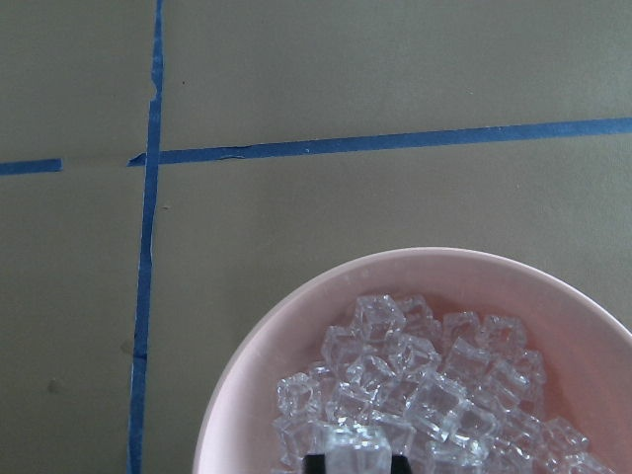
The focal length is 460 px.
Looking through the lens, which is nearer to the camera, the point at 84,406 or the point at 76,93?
the point at 84,406

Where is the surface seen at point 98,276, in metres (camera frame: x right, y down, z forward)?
(-0.155, 0.029, 0.324)

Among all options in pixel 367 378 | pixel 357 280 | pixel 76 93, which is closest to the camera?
pixel 357 280

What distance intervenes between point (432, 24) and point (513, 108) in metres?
0.084

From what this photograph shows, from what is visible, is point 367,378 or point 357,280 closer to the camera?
point 357,280

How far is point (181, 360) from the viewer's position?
11.99 inches

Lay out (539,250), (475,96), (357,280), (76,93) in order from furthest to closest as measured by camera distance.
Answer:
1. (76,93)
2. (475,96)
3. (539,250)
4. (357,280)

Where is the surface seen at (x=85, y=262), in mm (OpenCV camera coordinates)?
(-166, 19, 327)

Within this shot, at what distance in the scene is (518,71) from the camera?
12.25 inches

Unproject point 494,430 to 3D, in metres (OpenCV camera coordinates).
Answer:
(0.090, 0.098, 0.231)

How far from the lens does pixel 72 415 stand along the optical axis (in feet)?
1.009

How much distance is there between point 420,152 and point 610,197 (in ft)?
0.401

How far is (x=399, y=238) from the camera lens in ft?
0.989

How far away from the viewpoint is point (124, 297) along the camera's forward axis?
12.53 inches

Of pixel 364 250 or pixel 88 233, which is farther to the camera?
pixel 88 233

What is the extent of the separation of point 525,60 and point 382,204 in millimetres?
140

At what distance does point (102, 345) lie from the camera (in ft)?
1.030

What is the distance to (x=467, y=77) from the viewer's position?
0.315 meters

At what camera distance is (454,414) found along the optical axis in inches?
9.13

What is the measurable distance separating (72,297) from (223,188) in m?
0.132

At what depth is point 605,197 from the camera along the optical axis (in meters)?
0.289

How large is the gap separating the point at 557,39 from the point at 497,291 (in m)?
0.201
